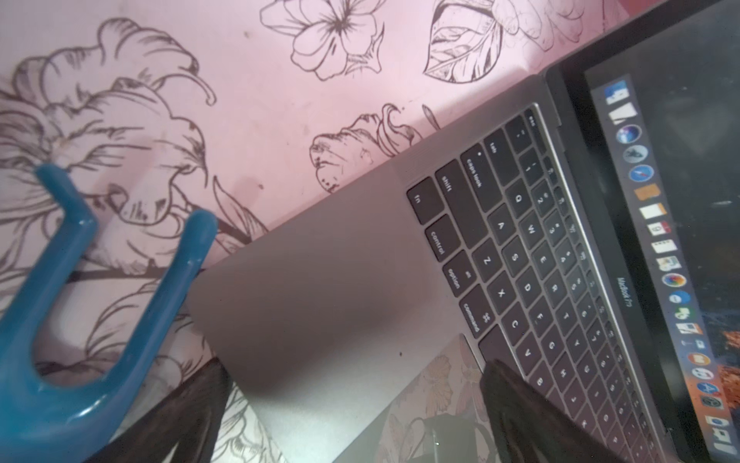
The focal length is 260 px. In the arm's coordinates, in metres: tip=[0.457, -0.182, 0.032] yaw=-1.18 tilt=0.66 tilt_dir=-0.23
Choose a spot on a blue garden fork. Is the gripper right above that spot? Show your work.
Blue garden fork: pixel (58, 423)
Going straight down, the gripper lands at: (346, 360)
Offset right in the image ≈ -0.087 m
Offset up in the image ≈ -0.003 m
Image right, in the arm's axes = (cos(yaw), sin(yaw)) = (cos(-1.18), sin(-1.18)) = (0.381, -0.925)
Image up, in the arm's axes = (-sin(yaw), cos(yaw)) = (0.925, 0.381)
Move = offset right * image right + offset up * image up = -0.087 * (0.381, -0.925) + (-0.003) * (0.925, 0.381) = (-0.036, 0.079) m
Target = tip + move = (0.457, -0.182) + (-0.036, 0.079) = (0.421, -0.103) m
Distance to move = sqrt((-0.036)^2 + 0.079^2) = 0.087 m
Lined up (within 0.02 m)? 0.087 >= 0.02, so no
